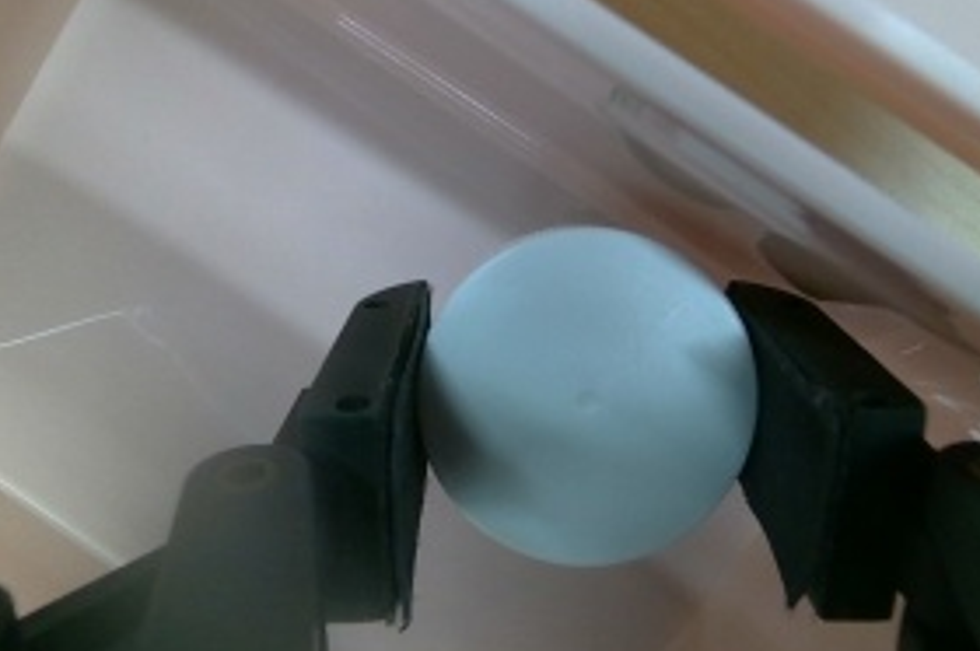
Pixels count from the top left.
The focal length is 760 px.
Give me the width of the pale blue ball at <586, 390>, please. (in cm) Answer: 3.9
